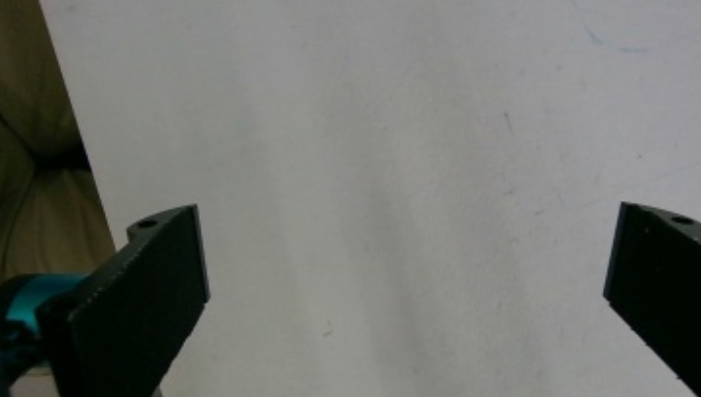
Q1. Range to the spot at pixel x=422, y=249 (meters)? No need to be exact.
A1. 0.24 m.

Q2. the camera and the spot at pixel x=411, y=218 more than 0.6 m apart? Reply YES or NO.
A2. NO.

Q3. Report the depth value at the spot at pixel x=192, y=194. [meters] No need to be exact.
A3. 0.24 m.

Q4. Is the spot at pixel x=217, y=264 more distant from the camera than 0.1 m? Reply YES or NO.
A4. YES.

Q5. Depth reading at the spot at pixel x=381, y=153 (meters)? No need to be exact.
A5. Its depth is about 0.24 m.

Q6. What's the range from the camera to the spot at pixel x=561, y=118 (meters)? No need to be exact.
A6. Looks like 0.24 m.

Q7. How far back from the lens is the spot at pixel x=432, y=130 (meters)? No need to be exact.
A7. 0.24 m from the camera.

